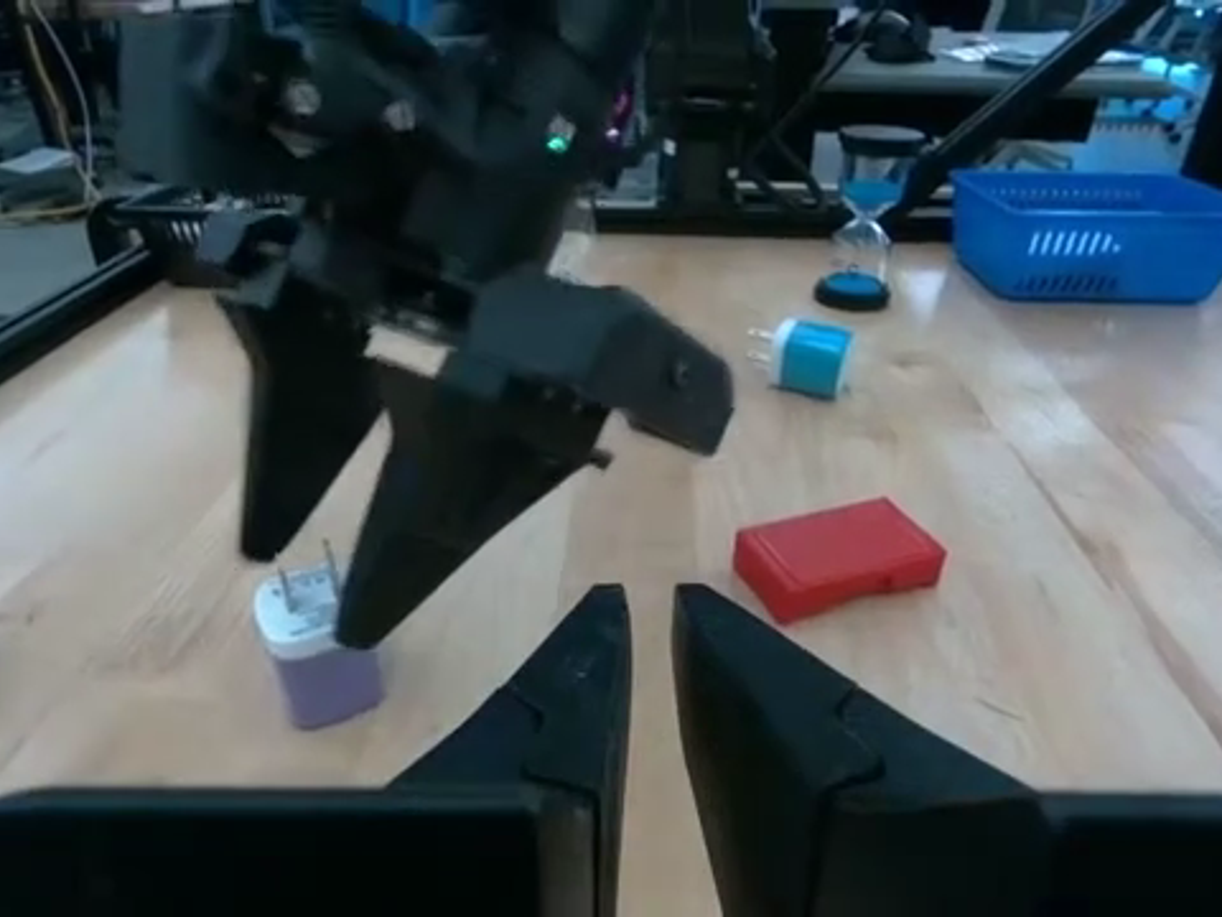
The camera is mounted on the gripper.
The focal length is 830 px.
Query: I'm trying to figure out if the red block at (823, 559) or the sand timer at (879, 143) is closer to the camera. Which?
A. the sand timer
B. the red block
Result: B
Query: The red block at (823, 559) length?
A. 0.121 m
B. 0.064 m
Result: B
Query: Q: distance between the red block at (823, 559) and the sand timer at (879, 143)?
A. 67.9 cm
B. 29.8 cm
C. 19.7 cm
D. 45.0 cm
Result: B
